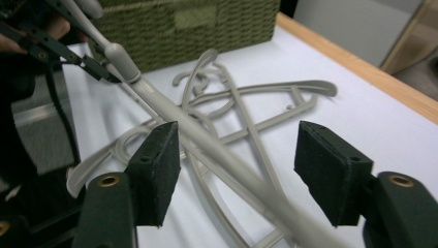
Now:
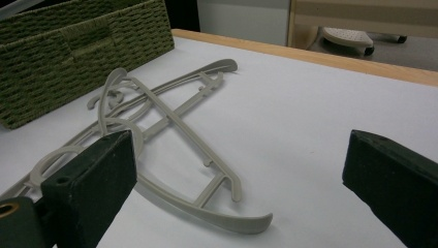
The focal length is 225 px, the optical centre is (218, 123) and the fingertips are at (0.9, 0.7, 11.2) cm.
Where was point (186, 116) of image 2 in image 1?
[265, 133]
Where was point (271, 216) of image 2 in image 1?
out of view
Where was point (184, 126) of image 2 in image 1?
[260, 146]
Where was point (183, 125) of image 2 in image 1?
[260, 144]
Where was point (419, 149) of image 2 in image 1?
out of view
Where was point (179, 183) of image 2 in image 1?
[241, 212]
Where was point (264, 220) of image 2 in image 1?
out of view
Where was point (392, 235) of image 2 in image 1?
out of view
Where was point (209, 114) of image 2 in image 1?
[289, 139]
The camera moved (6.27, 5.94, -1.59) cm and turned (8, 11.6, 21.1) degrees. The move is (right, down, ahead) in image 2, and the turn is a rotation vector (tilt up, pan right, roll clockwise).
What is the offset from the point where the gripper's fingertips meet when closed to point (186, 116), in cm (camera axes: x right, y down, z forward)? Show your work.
In image 1: (265, 133)
Lens distortion: small
Without the rotation = (265, 133) rotated by (-8, -11.6, -21.1) degrees = (226, 154)
Shift in x = 226 - 186 = 40 px
Pixels from centre = 226 - 218 = 8 px
Depth = (focal length * move right - pixels from centre * move ahead) / shift = (225 * 6.27 - 8 * (-1.59)) / 40 = (1410.75 - (-12.72)) / 40 = 1423.47 / 40 = 35.6 cm
Right of the camera = (x - centre x) * depth / focal length = (186 - 218) * 35.6 / 225 = -5.1 cm
Down from the camera = (y - centre y) * depth / focal length = (116 - 123) * 35.6 / 225 = -1.1 cm
Offset = (right, down, depth) - fingertips = (-5.1, -1.1, 35.6) - (0.9, 0.7, 11.2) = (-6.0, -1.8, 24.4) cm
Between the fingers? no
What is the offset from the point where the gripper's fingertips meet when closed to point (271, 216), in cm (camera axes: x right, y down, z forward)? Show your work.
In image 1: out of view, so can't triangulate
Depth ~ 20.8 cm
Right of the camera = (x - centre x) * depth / focal length = (271 - 218) * 20.8 / 225 = 4.9 cm
Down from the camera = (y - centre y) * depth / focal length = (216 - 123) * 20.8 / 225 = 8.6 cm
Offset = (right, down, depth) - fingertips = (4.9, 8.6, 20.8) - (0.9, 0.7, 11.2) = (4.0, 7.9, 9.6) cm
Between the fingers? no
